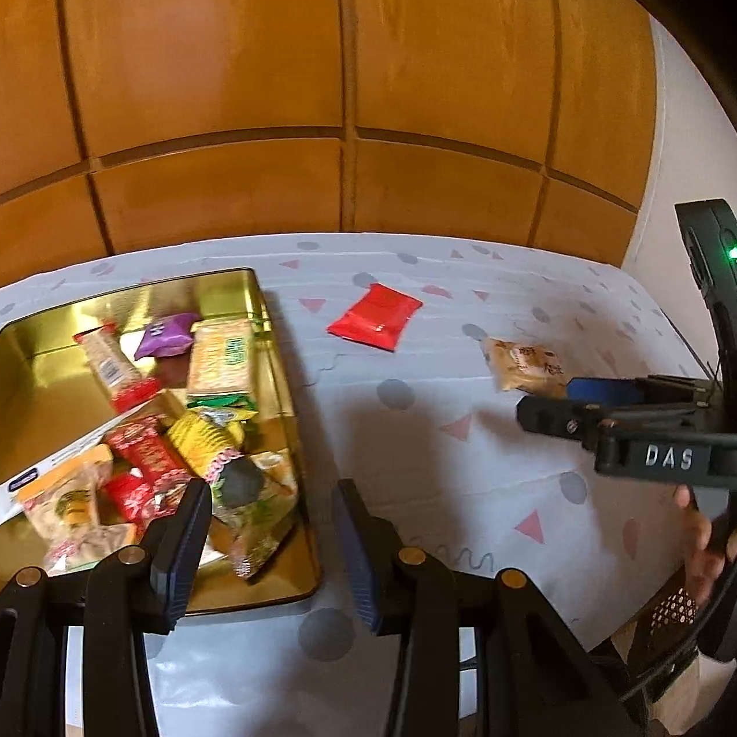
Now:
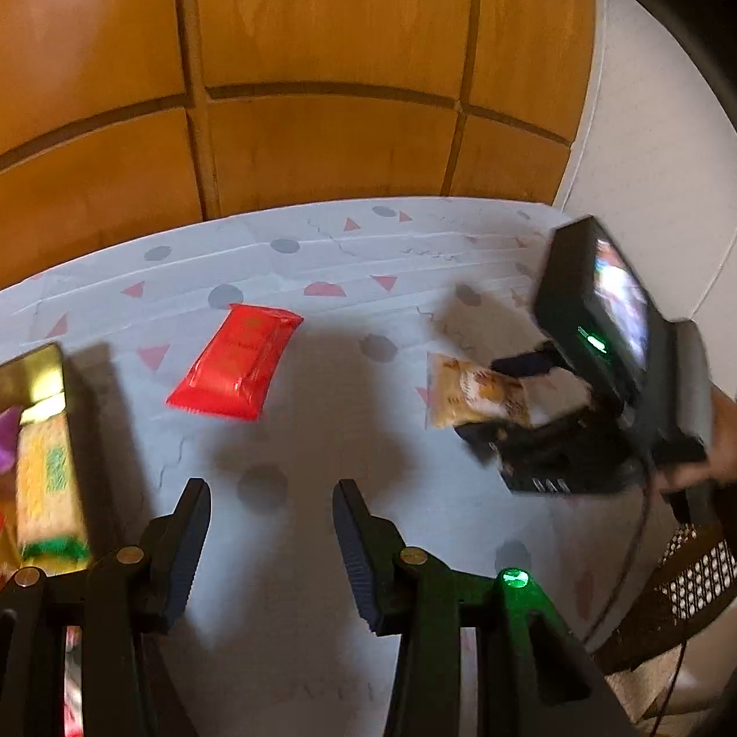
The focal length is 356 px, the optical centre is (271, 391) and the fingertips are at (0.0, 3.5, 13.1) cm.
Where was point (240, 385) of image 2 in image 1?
[381, 329]
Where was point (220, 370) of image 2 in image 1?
[366, 318]
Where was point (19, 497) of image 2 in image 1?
[192, 367]
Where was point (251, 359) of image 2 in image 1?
[388, 316]
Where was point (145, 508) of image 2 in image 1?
[303, 392]
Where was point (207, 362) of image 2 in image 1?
[357, 311]
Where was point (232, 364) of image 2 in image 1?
[375, 316]
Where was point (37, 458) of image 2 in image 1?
[216, 343]
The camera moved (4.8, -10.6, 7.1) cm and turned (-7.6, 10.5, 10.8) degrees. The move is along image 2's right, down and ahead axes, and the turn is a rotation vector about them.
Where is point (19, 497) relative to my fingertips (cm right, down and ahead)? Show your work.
Match in image 1: (192, 367)
Lens distortion: too large to triangulate
Estimated depth ≈ 18.0 cm
Right of the camera ≈ -16.2 cm
Down from the camera ≈ 6.8 cm
From the fingertips = (right, down, depth) - fingertips = (-16.2, 6.8, 18.0) - (0.0, 3.5, 13.1) = (-16.2, 3.3, 4.9) cm
Between the fingers? no
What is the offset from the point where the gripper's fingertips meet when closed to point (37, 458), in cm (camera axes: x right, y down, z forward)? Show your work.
Match in image 1: (216, 343)
Lens distortion: too large to triangulate
Estimated depth ≈ 19.5 cm
Right of the camera ≈ -15.4 cm
Down from the camera ≈ 4.4 cm
From the fingertips = (right, down, depth) - fingertips = (-15.4, 4.4, 19.5) - (0.0, 3.5, 13.1) = (-15.4, 0.9, 6.4) cm
Between the fingers? no
